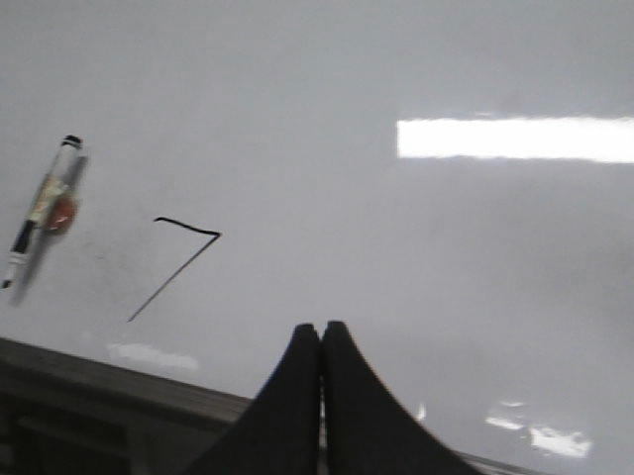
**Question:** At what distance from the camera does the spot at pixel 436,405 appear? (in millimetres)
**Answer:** 302 millimetres

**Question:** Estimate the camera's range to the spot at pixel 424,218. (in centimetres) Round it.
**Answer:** 34 centimetres

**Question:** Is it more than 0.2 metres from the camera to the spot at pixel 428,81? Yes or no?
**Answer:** yes

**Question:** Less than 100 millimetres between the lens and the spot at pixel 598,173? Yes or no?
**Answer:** no

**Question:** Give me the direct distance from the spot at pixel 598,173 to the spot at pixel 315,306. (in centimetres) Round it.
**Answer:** 21 centimetres

